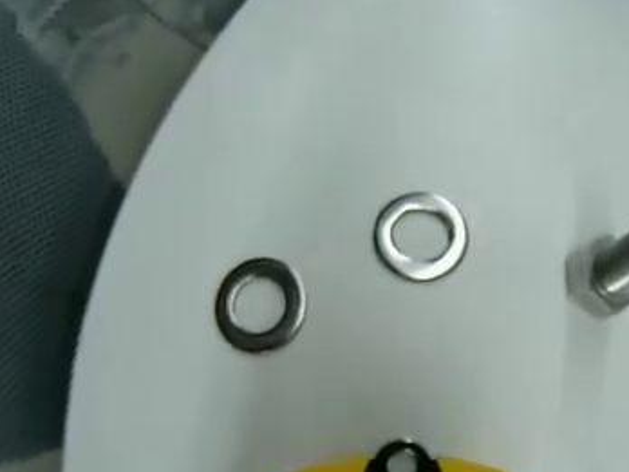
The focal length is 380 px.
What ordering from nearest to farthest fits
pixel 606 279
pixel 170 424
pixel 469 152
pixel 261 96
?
pixel 606 279
pixel 170 424
pixel 469 152
pixel 261 96

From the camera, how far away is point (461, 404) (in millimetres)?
113

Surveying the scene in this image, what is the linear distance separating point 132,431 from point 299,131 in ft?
0.49

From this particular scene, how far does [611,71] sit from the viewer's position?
0.532ft

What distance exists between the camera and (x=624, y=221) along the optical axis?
0.414 feet

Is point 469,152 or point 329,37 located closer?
point 469,152

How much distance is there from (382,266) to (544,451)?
9.1cm

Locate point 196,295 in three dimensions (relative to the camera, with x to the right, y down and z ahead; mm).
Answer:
(-48, 23, 149)

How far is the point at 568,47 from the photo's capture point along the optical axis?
173 mm

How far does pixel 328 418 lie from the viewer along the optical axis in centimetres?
12.1

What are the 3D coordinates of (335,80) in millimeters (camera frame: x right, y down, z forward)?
(8, -78, 182)

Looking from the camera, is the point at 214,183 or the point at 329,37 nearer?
the point at 214,183

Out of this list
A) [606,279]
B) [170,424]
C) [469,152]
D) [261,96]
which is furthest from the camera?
[261,96]

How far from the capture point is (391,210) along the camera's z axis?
0.481ft

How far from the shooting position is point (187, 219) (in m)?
0.17

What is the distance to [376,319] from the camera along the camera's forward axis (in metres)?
0.13

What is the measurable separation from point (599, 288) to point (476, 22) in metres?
0.17

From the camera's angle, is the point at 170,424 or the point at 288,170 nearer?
the point at 170,424

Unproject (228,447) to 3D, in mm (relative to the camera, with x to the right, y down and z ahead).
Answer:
(-35, 75, 123)

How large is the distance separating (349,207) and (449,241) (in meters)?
0.04

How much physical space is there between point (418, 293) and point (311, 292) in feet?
0.13

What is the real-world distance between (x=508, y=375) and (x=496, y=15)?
0.21m

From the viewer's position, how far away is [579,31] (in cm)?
17.9
